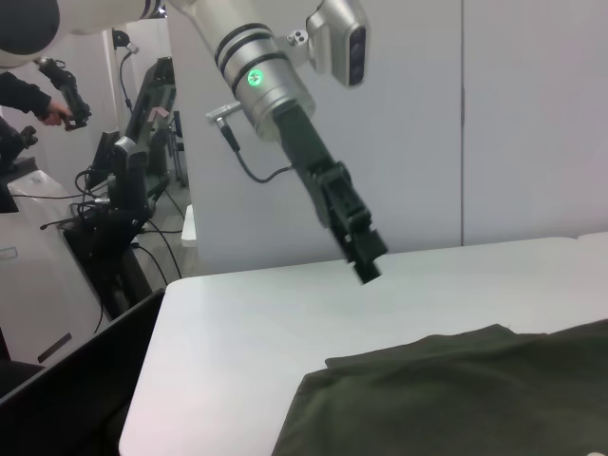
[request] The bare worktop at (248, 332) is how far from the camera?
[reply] About 0.617 m from the camera.
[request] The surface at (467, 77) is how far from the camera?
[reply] About 0.821 m from the camera.
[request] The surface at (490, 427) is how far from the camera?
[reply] About 0.418 m from the camera.
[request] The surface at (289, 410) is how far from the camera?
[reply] About 0.460 m from the camera.
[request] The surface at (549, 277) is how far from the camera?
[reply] About 0.708 m from the camera.
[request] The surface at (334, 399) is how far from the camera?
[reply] About 0.470 m from the camera.
